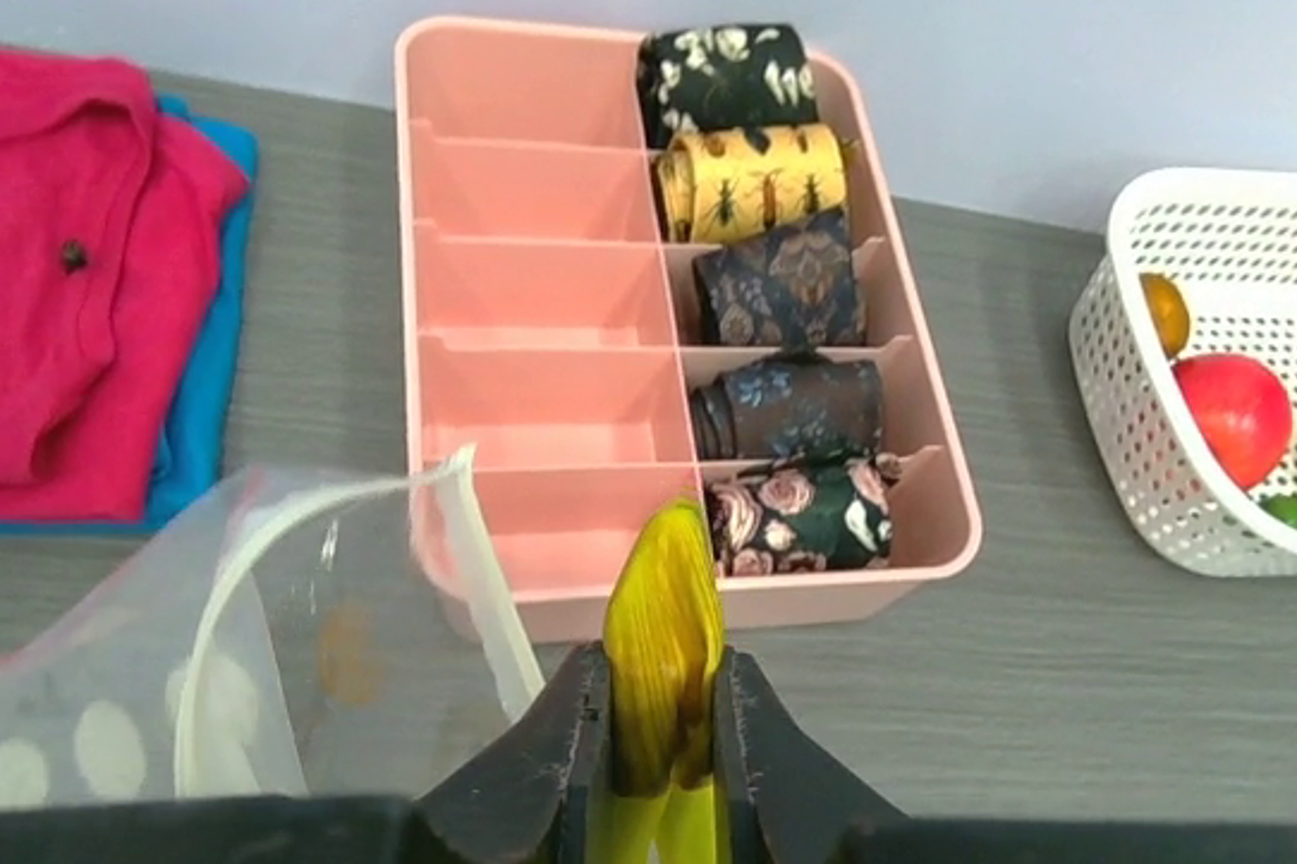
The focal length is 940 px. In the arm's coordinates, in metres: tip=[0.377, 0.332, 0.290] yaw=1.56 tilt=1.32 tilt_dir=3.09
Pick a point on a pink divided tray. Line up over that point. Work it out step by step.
Pink divided tray: pixel (549, 297)
Going straight down, the gripper lands at: (670, 679)
Gap right in the picture: about -0.028 m
Gap up in the picture: about 0.271 m
Picture right, in the arm's axes = (cos(yaw), sin(yaw)) = (cos(1.56), sin(1.56)) = (0.011, 1.000)
Picture up, in the arm's axes = (-sin(yaw), cos(yaw)) = (-1.000, 0.011)
Move = gap right * picture right + gap up * picture up = -0.028 * (0.011, 1.000) + 0.271 * (-1.000, 0.011) = (-0.271, -0.025) m
New position = tip + move = (0.377, 0.332) + (-0.271, -0.025) = (0.106, 0.307) m
Distance to move = sqrt((-0.271)^2 + (-0.025)^2) = 0.272 m
Already lined up (within 0.02 m)? 0.272 >= 0.02, so no
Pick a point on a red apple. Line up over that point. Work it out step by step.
Red apple: pixel (1240, 405)
Going straight down, the gripper lands at: (670, 679)
Gap right in the picture: about 0.321 m
Gap up in the picture: about 0.229 m
Picture right, in the arm's axes = (cos(yaw), sin(yaw)) = (cos(1.56), sin(1.56)) = (0.011, 1.000)
Picture up, in the arm's axes = (-sin(yaw), cos(yaw)) = (-1.000, 0.011)
Move = gap right * picture right + gap up * picture up = 0.321 * (0.011, 1.000) + 0.229 * (-1.000, 0.011) = (-0.225, 0.324) m
New position = tip + move = (0.377, 0.332) + (-0.225, 0.324) = (0.152, 0.656) m
Distance to move = sqrt((-0.225)^2 + 0.324^2) = 0.394 m
Already lined up (within 0.02 m)? 0.394 >= 0.02, so no
